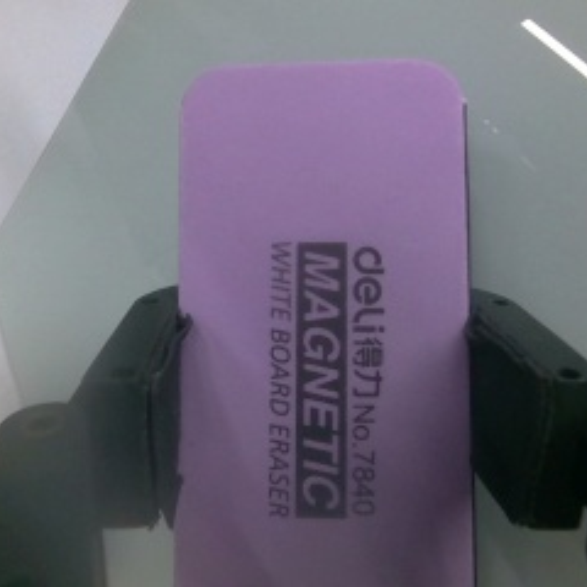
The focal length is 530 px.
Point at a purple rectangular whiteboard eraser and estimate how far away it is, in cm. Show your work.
Position in the image: (326, 495)
Opposite edges: (194, 324), (463, 324)
Size in the image = 463 - 194 = 269 px
True size: about 4.5 cm
Distance from the camera = focal length * true size / size in the image = 530 * 4.5 / 269 = 8.9 cm
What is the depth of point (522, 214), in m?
0.113
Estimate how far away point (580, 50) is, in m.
0.107
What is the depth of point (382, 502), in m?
0.086
